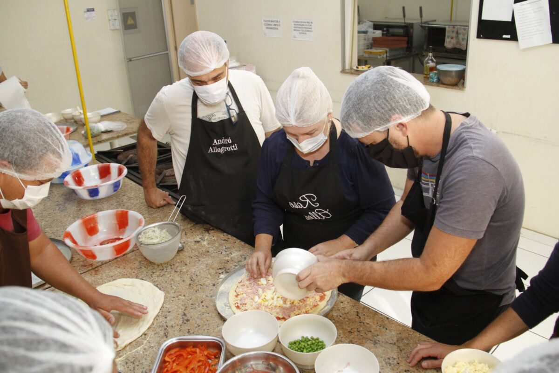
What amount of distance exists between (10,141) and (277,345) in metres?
1.17

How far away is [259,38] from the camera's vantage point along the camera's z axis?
555 cm

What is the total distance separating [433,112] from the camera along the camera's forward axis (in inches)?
61.1

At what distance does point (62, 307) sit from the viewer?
77 cm

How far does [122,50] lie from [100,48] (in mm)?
304

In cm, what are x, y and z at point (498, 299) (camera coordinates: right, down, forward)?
(85, 44, 172)

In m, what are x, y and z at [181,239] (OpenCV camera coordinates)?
(-0.50, 0.27, 2.29)

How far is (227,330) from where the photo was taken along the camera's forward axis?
1.61 metres

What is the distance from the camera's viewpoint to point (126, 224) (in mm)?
2367

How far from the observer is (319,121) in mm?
1919

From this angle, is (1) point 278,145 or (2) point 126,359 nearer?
(2) point 126,359

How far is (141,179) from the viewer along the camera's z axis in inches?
112

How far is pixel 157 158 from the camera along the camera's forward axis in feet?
11.7

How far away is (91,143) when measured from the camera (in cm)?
303

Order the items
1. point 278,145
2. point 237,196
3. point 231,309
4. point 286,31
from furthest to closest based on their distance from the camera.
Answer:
point 286,31
point 237,196
point 278,145
point 231,309

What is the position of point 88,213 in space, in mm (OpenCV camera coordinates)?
(-1101, 157, 2568)

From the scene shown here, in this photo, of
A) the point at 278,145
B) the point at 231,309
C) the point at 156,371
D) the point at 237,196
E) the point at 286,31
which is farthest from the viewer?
the point at 286,31

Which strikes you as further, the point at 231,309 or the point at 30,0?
the point at 30,0

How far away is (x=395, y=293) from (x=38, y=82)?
5058mm

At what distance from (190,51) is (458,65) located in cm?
270

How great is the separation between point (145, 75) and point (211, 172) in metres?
4.54

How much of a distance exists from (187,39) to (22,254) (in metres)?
1.32

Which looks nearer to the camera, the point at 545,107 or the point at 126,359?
the point at 126,359
